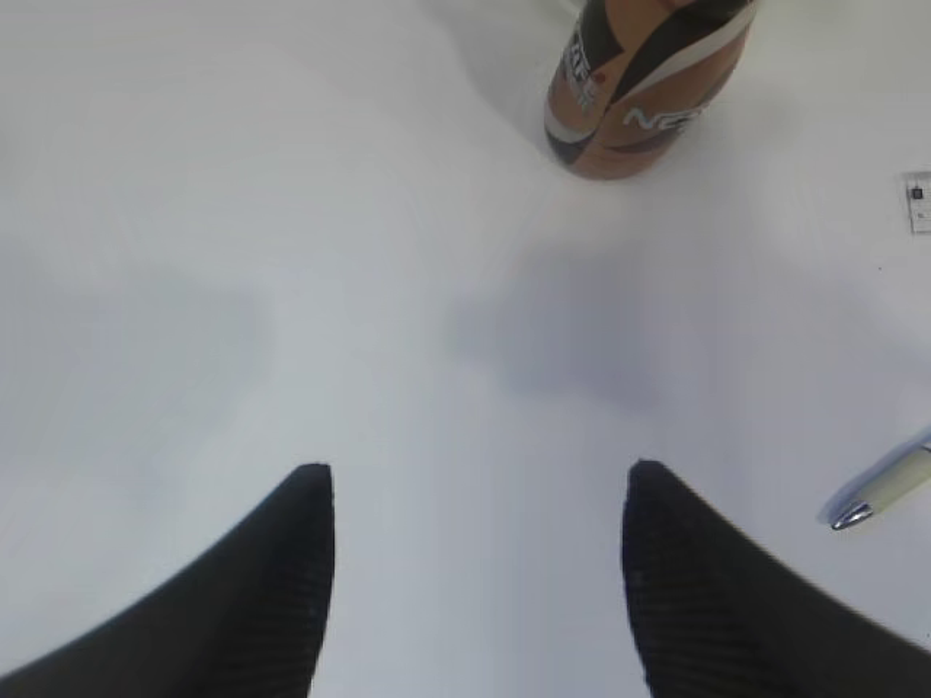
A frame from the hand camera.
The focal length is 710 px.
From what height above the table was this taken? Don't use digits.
two hundred ninety-eight millimetres
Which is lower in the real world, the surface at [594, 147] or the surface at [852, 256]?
the surface at [852, 256]
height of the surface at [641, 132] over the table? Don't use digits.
fifty-five millimetres
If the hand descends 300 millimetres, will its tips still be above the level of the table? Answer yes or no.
no
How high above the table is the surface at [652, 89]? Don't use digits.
eighty-one millimetres
